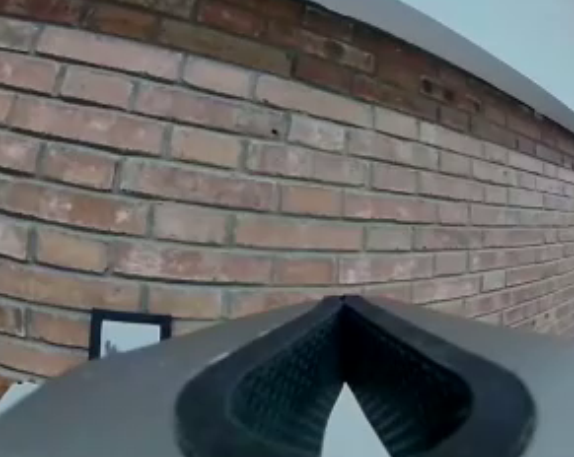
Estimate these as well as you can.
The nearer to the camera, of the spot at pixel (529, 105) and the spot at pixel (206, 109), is the spot at pixel (206, 109).
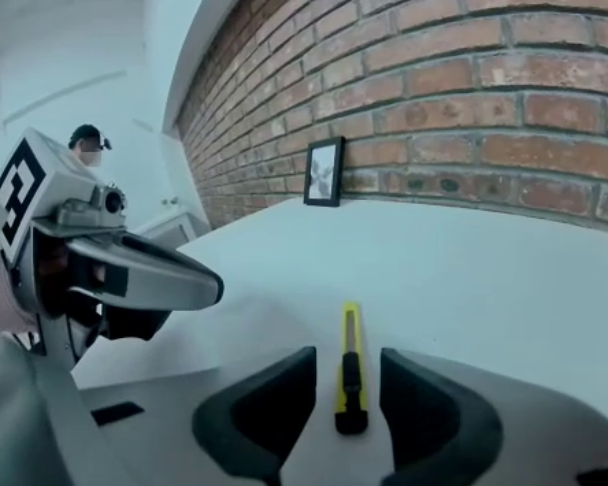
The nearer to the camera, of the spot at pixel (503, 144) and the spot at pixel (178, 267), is the spot at pixel (178, 267).
